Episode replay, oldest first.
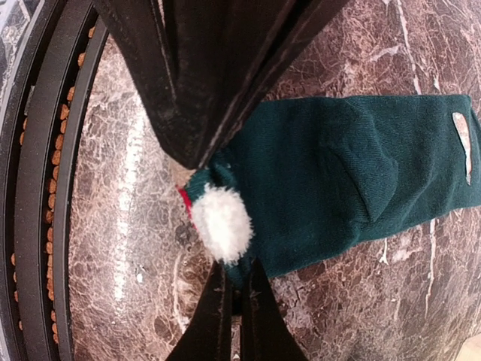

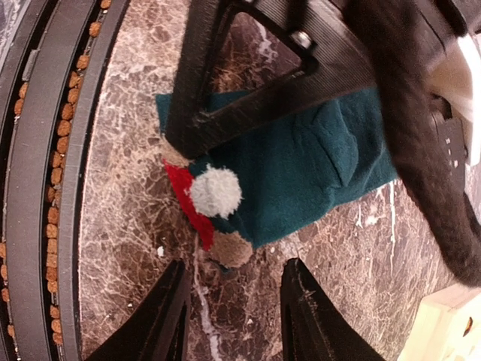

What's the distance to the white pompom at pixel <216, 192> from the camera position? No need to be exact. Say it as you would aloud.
ten centimetres

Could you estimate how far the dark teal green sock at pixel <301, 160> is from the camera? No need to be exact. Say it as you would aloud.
fourteen centimetres

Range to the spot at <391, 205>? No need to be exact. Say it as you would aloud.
nineteen centimetres

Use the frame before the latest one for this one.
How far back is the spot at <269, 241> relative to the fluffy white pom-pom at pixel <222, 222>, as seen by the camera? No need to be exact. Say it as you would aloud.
five centimetres

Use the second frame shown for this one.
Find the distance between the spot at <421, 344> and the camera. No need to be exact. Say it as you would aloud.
twenty-one centimetres

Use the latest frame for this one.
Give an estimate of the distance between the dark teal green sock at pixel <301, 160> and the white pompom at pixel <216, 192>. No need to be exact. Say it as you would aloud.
six centimetres

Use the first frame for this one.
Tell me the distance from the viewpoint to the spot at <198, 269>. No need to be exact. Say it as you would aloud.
twelve centimetres

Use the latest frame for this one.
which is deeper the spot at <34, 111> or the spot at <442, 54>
the spot at <34, 111>

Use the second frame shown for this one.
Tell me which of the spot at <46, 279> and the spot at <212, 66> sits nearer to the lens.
the spot at <212, 66>

